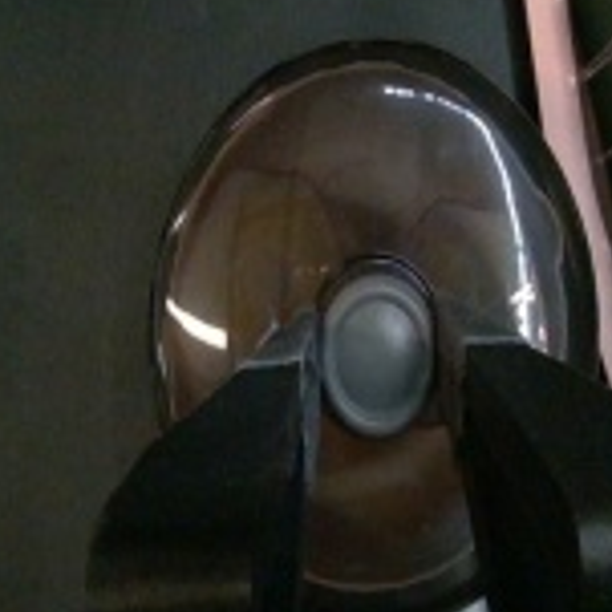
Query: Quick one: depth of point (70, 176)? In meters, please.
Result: 0.252 meters
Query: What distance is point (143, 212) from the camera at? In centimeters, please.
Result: 25.0 centimeters
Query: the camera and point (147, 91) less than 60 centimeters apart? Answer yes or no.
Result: yes
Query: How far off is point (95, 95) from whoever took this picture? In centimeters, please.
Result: 25.2 centimeters
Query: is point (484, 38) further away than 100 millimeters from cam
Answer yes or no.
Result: yes
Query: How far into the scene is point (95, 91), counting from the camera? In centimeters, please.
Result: 25.2 centimeters
